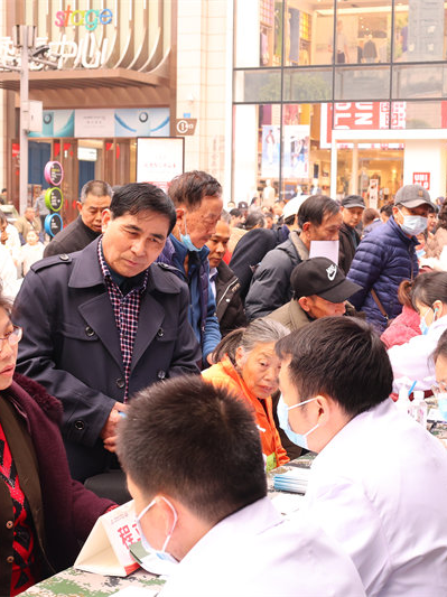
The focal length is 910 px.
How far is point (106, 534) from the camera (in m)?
2.748
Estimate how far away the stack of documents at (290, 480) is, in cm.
358.6
